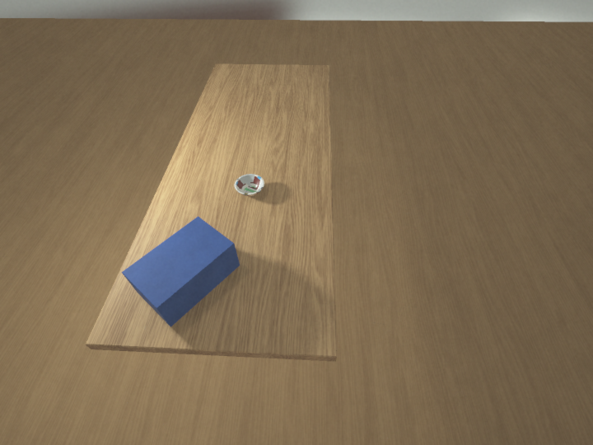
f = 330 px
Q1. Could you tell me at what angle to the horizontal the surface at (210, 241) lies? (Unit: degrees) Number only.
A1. 0

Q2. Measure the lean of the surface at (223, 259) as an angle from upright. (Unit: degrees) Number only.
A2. 1

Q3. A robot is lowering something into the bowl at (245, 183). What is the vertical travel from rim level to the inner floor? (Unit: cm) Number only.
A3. 2.8

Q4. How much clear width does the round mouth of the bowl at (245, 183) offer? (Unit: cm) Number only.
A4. 7.6

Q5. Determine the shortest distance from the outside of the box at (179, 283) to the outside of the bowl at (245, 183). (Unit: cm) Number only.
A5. 15.6

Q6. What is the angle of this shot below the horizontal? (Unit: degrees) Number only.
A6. 50

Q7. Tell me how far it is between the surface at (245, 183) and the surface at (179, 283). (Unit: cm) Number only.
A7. 39.2

